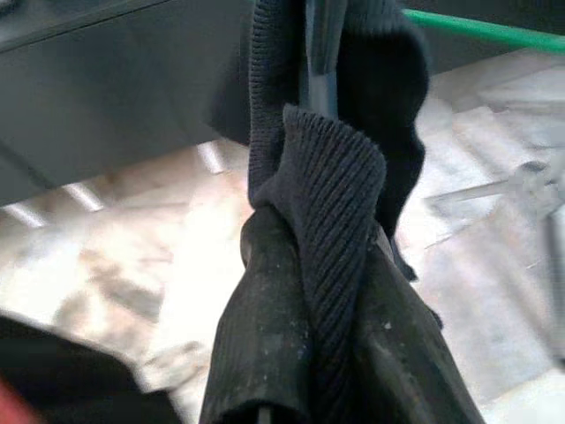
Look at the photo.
I'd like to know the distance between the spot at pixel (37, 294) and the spot at pixel (156, 285). Report lengths in cm. A rough figure will do.
33 cm
Could you estimate how far the spot at pixel (281, 26) is from the camera, in cm? A rough figure will do.
9 cm
The spot at pixel (37, 294) — depth, in cm? A rough figure will do.
93 cm
Less than 200 cm between the lens and the spot at pixel (174, 237)? Return a boolean.
true
